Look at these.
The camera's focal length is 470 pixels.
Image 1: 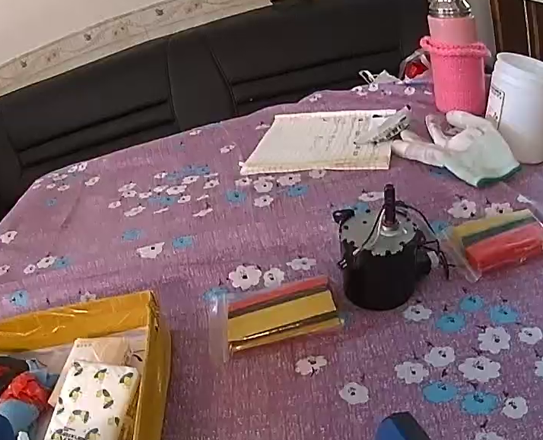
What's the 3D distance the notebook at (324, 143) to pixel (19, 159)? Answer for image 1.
135.7 cm
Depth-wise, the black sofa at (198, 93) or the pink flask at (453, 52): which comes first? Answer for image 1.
the pink flask
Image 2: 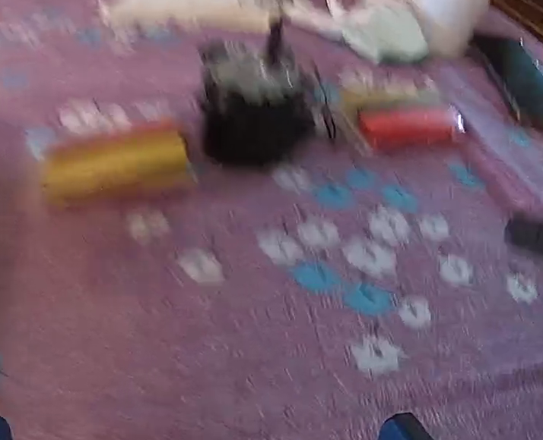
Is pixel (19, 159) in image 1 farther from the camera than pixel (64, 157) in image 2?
yep
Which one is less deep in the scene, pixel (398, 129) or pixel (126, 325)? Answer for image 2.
pixel (126, 325)
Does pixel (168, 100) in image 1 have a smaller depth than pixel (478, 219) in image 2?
nope
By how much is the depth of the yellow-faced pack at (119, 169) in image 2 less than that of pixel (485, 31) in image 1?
149.9 cm
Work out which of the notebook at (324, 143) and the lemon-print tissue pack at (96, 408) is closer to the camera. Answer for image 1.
the lemon-print tissue pack
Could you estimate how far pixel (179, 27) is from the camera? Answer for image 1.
166.5 cm
